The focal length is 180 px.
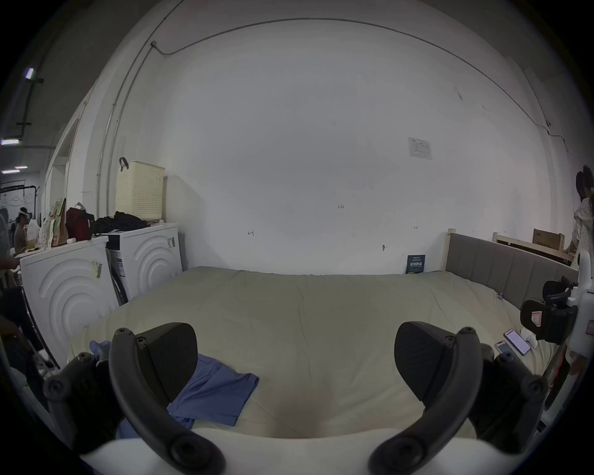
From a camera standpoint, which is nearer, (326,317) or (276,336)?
(276,336)

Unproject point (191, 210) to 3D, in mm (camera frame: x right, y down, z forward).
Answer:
(-888, -236, 1294)

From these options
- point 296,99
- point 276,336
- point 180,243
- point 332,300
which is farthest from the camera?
point 180,243

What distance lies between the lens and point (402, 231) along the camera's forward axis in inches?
46.72

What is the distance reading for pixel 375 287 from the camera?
0.948 metres

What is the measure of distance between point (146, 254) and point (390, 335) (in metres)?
1.362

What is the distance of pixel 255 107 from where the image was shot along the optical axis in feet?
3.706

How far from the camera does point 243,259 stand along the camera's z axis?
4.304ft

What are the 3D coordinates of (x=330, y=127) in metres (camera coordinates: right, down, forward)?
(0.248, -0.818, 1.117)

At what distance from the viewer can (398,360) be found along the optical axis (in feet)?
0.228

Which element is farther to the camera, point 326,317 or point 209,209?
point 209,209

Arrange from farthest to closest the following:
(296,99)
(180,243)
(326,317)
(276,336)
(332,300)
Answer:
(180,243), (296,99), (332,300), (326,317), (276,336)

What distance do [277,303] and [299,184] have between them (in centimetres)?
81.0

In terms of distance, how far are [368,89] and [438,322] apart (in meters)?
1.653

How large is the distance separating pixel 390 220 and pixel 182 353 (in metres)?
1.363

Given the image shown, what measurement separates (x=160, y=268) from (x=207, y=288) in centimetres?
46.8

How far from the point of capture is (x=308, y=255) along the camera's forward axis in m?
1.267

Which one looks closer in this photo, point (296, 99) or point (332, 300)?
point (332, 300)

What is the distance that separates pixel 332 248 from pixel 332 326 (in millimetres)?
702

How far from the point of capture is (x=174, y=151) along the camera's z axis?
1.230 m

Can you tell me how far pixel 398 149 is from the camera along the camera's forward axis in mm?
1096

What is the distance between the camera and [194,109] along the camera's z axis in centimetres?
115.5

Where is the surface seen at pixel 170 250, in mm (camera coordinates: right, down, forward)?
(-950, 95, 1095)
